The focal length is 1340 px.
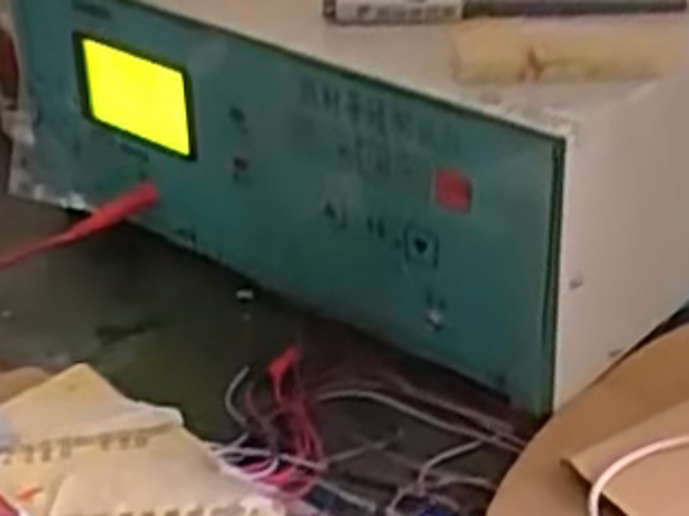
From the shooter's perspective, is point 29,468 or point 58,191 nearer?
point 29,468

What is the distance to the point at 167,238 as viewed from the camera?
0.63m

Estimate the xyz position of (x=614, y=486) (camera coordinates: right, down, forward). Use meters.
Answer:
(0.093, 0.079, 0.459)

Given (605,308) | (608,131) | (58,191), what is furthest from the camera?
(58,191)

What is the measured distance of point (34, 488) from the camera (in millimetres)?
476

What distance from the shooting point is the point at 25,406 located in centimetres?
52.2

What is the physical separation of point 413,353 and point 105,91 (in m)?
0.22

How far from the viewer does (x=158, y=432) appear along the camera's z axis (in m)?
0.49

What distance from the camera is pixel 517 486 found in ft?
1.56

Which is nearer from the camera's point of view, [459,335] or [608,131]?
[608,131]

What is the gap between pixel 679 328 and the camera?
56.2 centimetres

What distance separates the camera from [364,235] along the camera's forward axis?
55.3 cm

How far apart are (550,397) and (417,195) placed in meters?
0.09

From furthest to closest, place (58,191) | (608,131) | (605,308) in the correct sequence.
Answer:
1. (58,191)
2. (605,308)
3. (608,131)

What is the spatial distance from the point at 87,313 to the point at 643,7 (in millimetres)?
276

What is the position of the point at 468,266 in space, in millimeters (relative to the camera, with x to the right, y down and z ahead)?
(48, 4, 524)

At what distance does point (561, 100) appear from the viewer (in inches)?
19.06

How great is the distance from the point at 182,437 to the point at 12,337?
0.14 meters

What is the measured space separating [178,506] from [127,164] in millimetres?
225

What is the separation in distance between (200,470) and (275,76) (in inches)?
6.47

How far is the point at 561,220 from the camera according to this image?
1.540 feet

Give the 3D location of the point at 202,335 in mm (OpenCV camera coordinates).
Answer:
(-65, 35, 608)
